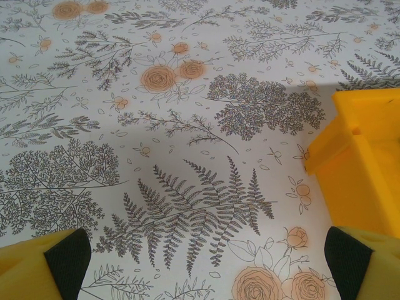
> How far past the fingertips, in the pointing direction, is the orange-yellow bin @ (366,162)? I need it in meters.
0.067
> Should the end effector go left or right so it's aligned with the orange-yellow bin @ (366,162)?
right
